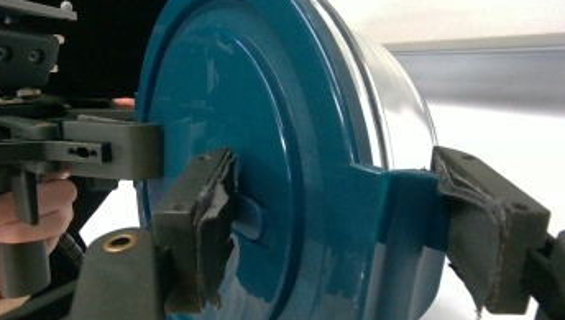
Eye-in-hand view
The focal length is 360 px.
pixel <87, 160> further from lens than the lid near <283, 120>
yes

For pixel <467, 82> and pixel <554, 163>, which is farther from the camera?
pixel <467, 82>

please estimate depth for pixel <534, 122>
18.4 centimetres

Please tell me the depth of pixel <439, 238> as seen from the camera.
7.5 centimetres

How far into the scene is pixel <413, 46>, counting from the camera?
26.7 centimetres

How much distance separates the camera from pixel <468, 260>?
7.0 centimetres

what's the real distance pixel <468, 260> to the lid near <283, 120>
4.8 centimetres

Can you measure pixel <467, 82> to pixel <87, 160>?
21.9 centimetres

